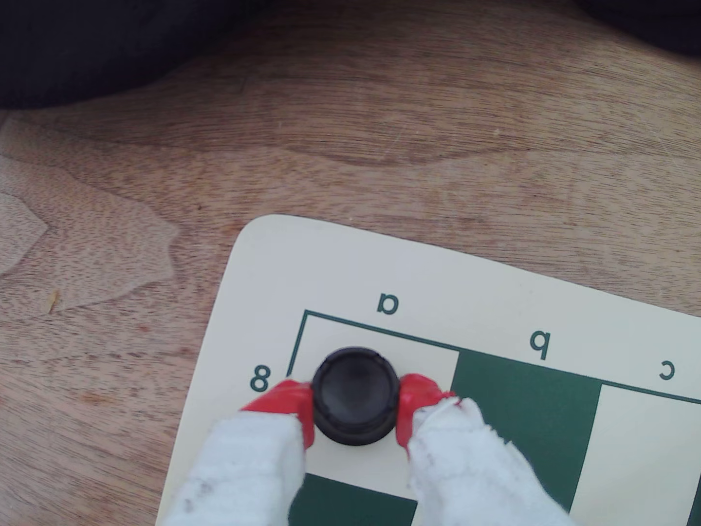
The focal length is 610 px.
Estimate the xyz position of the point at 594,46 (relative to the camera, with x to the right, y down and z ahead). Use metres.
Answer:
(0.075, -0.067, 0.158)

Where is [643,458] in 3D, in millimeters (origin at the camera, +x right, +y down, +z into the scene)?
(73, 48, 126)

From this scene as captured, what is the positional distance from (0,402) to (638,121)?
7.98 inches

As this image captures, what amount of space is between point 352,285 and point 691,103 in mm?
120

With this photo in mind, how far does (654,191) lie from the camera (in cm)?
14.5

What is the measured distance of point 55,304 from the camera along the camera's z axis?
0.149 m

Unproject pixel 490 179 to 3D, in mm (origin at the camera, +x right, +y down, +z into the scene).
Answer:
(36, -21, 149)

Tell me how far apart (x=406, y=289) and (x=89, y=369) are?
85mm

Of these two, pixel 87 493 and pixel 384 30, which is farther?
pixel 384 30

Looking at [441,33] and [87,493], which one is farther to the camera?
[441,33]

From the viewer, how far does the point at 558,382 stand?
0.133 metres

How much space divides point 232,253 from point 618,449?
0.108 m

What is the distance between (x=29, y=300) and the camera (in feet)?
0.494

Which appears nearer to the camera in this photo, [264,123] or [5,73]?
[5,73]

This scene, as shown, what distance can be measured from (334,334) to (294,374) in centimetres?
1.3

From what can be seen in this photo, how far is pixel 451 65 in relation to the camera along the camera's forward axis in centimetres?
15.9

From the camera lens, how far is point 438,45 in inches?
6.35

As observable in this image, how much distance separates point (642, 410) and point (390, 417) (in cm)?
6.5

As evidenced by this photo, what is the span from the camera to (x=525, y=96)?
155mm

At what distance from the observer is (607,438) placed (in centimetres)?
12.8

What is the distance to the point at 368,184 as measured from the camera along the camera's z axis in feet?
0.495
